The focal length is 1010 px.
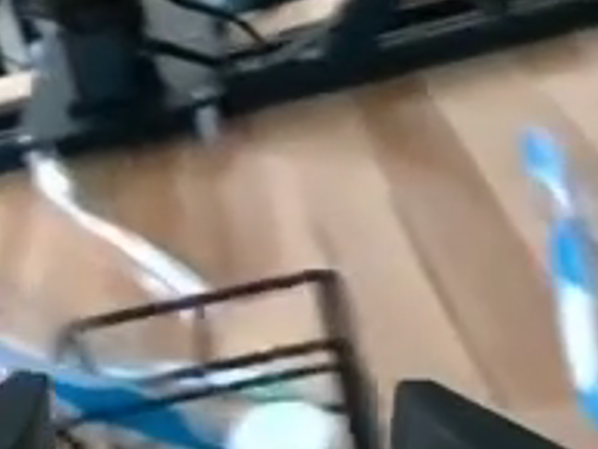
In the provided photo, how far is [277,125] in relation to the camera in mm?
589

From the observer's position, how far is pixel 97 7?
58.2cm

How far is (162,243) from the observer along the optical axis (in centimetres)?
50.2

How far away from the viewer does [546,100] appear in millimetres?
548

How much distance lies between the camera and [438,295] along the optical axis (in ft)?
1.394

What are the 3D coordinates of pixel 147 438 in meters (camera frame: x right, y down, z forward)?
(-0.037, 0.052, 0.240)

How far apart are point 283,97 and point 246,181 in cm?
9.0

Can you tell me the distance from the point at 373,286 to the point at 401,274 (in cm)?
1.3

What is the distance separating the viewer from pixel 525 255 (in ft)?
1.428

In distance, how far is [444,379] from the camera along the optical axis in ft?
1.260

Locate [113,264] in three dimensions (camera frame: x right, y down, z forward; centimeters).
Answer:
(-9.4, 2.0, 49.6)

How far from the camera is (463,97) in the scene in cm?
57.2

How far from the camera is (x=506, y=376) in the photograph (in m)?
0.381

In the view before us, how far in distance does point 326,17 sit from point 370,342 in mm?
301

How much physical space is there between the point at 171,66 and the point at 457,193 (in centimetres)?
22.1

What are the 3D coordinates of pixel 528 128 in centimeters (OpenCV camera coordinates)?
(11.1, -4.7, 52.9)
